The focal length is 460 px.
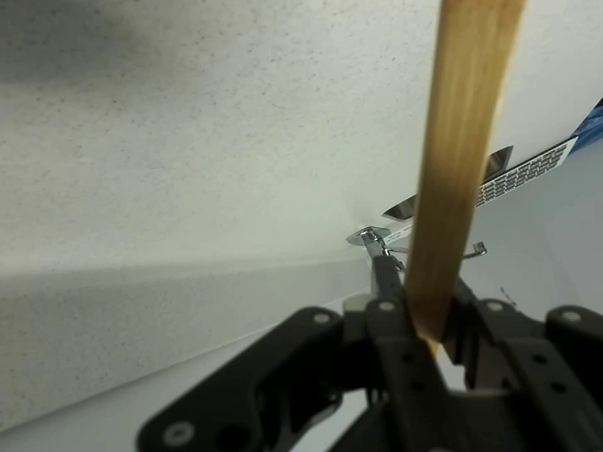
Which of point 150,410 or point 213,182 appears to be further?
point 150,410

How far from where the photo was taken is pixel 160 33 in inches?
7.24

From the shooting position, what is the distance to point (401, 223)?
109.4 centimetres

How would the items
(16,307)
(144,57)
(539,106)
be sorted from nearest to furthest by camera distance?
(144,57) < (16,307) < (539,106)

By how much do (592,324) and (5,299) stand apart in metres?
0.406

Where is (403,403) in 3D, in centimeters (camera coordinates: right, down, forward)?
(1.8, 3.2, 8.2)

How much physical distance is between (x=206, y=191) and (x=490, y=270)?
1.731m

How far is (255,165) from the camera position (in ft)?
1.175

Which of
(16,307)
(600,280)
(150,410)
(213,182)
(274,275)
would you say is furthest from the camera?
(600,280)

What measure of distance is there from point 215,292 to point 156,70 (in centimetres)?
46.1

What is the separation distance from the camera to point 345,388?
0.123m

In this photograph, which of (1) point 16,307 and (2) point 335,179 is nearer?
(1) point 16,307

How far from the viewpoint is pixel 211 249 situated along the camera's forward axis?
1.764 feet

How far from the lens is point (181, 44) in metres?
0.194

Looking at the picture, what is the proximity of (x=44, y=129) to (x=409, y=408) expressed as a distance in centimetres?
20.0

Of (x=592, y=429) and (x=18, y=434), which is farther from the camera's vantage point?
(x=18, y=434)

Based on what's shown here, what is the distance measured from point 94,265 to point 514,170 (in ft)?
3.148

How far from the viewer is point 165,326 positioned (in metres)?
0.519

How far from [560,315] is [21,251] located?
1.069 feet

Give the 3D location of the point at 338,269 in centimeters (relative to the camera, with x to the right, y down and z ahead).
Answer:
(9.4, 10.8, 115.0)

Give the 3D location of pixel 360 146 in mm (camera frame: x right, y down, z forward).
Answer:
(54, -73, 421)

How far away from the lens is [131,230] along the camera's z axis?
37.1 centimetres

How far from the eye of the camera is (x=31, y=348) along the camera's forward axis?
0.375 metres
